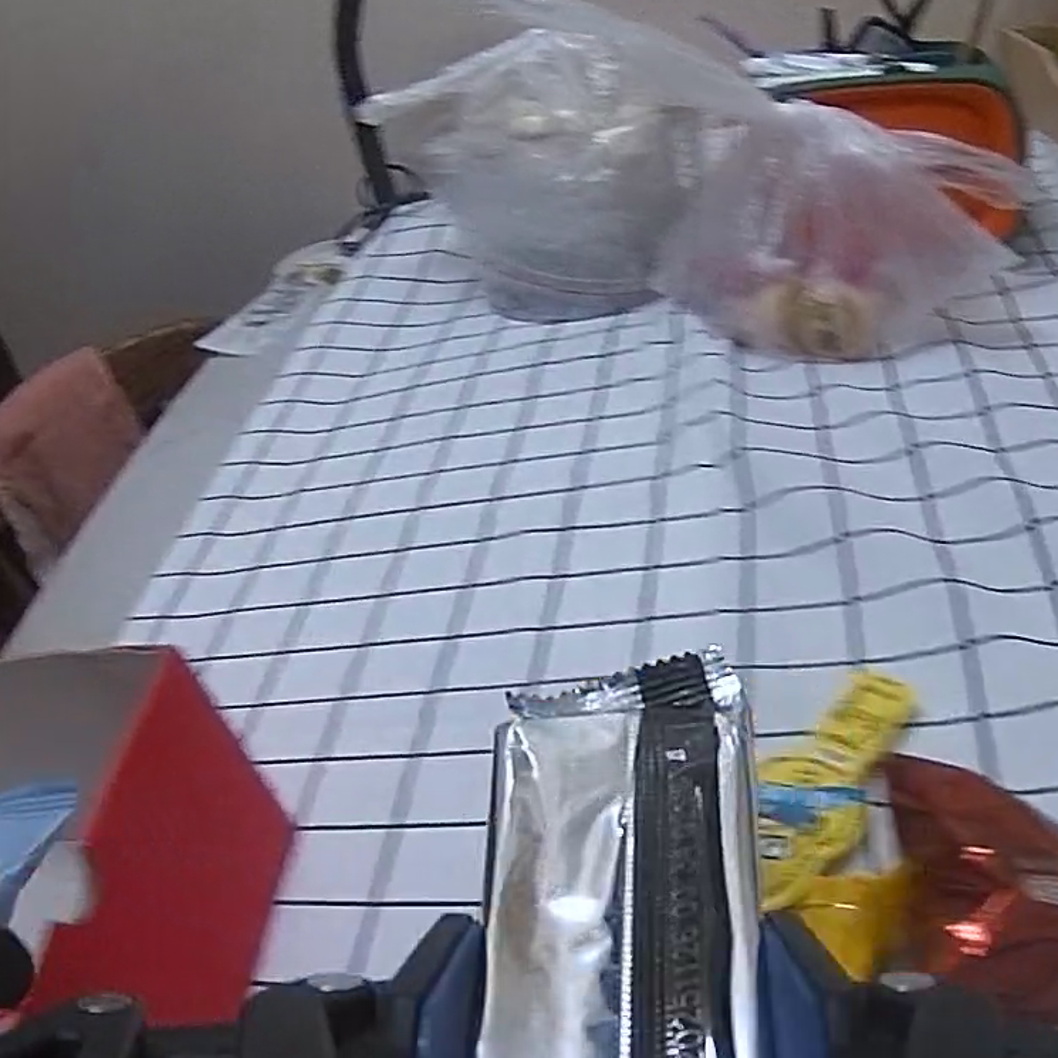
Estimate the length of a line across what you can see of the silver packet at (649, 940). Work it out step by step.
Real size ≈ 3.4 cm
Edges: (486, 952), (758, 933)
Size in pixels = √((758 − 486)² + (952 − 933)²) = 273 px
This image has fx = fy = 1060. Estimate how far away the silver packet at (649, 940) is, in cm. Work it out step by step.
Distance from the camera = focal length × real size / size in pixels = 1060 × 3.4 / 273 = 13.2 cm
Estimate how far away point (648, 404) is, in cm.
61.9
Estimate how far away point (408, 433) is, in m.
0.66
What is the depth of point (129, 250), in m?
1.09
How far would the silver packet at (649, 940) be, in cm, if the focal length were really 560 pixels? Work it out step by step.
Distance from the camera = focal length × real size / size in pixels = 560 × 3.4 / 273 = 7.0 cm
